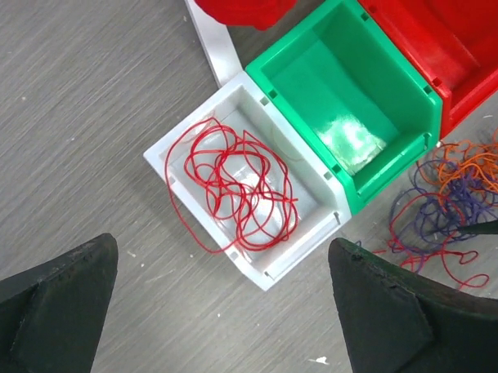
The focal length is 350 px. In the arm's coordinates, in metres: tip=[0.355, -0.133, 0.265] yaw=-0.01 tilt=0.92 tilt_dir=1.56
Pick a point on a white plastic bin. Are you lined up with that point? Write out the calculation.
White plastic bin: pixel (264, 265)
Going straight down, the gripper lands at: (225, 224)
Error right in the picture ≈ 0.040 m
Error up in the picture ≈ -0.042 m
Picture right, in the arm's axes = (cos(yaw), sin(yaw)) = (cos(-0.01), sin(-0.01)) = (1.000, -0.010)
Picture up, in the arm's axes = (-sin(yaw), cos(yaw)) = (0.010, 1.000)
Move = error right × picture right + error up × picture up = 0.040 × (1.000, -0.010) + (-0.042) × (0.010, 1.000) = (0.040, -0.042) m
New position = tip + move = (0.355, -0.133) + (0.040, -0.042) = (0.395, -0.175) m
Length of the move = √(0.040² + (-0.042)²) = 0.058 m
Lined up (within 0.02 m)? 0.058 ≥ 0.02, so no
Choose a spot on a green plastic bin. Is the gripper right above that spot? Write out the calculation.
Green plastic bin: pixel (338, 81)
Going straight down, the gripper lands at: (225, 224)
Error right in the picture ≈ 0.128 m
Error up in the picture ≈ 0.160 m
Picture right, in the arm's axes = (cos(yaw), sin(yaw)) = (cos(-0.01), sin(-0.01)) = (1.000, -0.010)
Picture up, in the arm's axes = (-sin(yaw), cos(yaw)) = (0.010, 1.000)
Move = error right × picture right + error up × picture up = 0.128 × (1.000, -0.010) + 0.160 × (0.010, 1.000) = (0.130, 0.159) m
New position = tip + move = (0.355, -0.133) + (0.130, 0.159) = (0.485, 0.026) m
Length of the move = √(0.130² + 0.159²) = 0.205 m
Lined up (within 0.02 m)? 0.205 ≥ 0.02, so no
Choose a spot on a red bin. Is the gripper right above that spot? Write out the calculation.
Red bin: pixel (464, 38)
Going straight down, the gripper lands at: (225, 224)
Error right in the picture ≈ 0.267 m
Error up in the picture ≈ 0.206 m
Picture right, in the arm's axes = (cos(yaw), sin(yaw)) = (cos(-0.01), sin(-0.01)) = (1.000, -0.010)
Picture up, in the arm's axes = (-sin(yaw), cos(yaw)) = (0.010, 1.000)
Move = error right × picture right + error up × picture up = 0.267 × (1.000, -0.010) + 0.206 × (0.010, 1.000) = (0.269, 0.203) m
New position = tip + move = (0.355, -0.133) + (0.269, 0.203) = (0.624, 0.070) m
Length of the move = √(0.269² + 0.203²) = 0.337 m
Lined up (within 0.02 m)? 0.337 ≥ 0.02, so no
